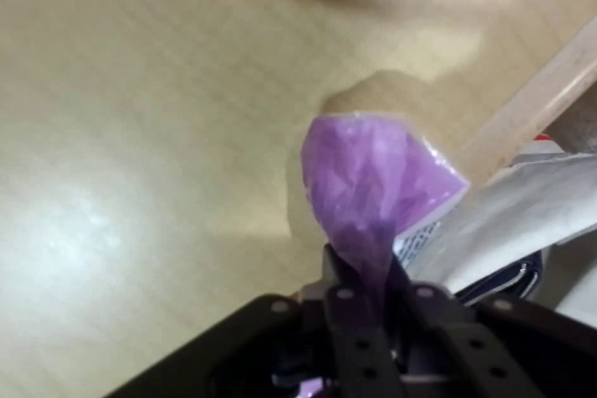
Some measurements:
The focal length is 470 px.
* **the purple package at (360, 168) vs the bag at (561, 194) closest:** purple package
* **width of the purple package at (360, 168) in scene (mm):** 47
